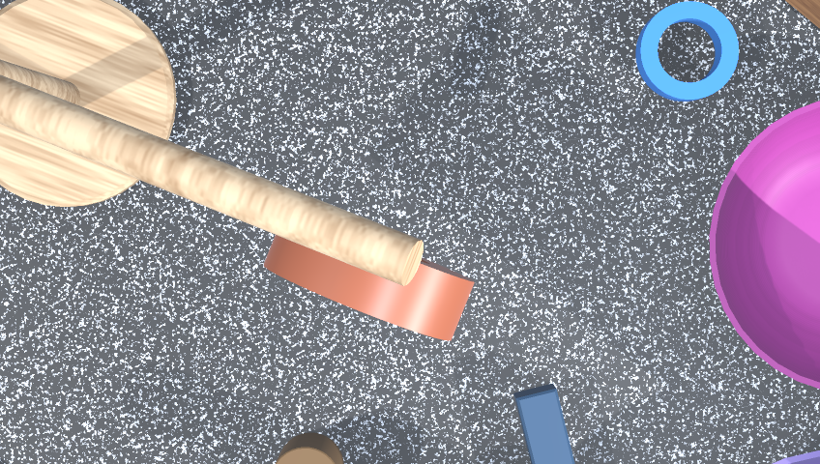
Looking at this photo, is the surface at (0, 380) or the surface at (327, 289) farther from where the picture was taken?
The surface at (0, 380).

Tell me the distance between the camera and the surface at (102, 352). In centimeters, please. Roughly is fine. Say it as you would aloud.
Eighty-eight centimetres.

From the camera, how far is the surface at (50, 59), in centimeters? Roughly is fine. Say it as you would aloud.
Eighty-six centimetres.

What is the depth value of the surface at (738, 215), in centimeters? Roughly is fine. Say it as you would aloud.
Eighty-six centimetres.

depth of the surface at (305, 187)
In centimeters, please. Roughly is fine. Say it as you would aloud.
Eighty-eight centimetres.

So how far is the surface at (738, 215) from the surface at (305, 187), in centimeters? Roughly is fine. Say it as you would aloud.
Twenty-two centimetres.

